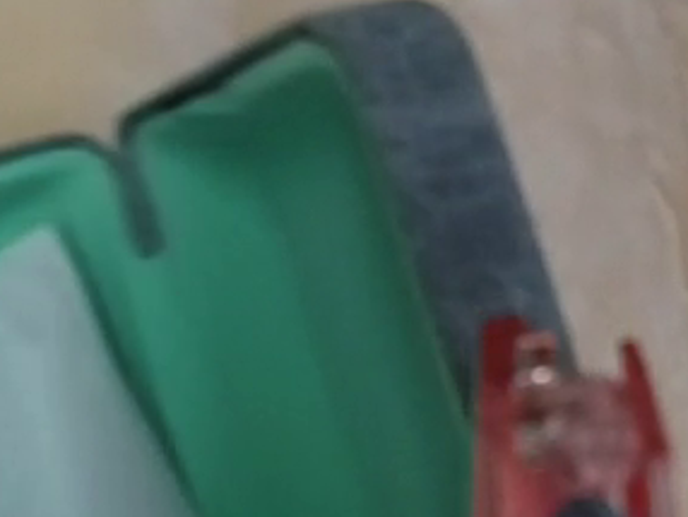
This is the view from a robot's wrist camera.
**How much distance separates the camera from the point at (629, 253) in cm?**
26.8cm or so.

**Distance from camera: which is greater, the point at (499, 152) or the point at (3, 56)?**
That's the point at (3, 56).

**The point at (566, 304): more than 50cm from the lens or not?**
no

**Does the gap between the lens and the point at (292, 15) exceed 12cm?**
yes

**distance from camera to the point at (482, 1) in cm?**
Roughly 25.1cm.

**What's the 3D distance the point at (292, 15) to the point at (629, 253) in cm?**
The distance is about 9.8cm.

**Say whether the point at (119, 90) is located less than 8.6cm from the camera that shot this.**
no

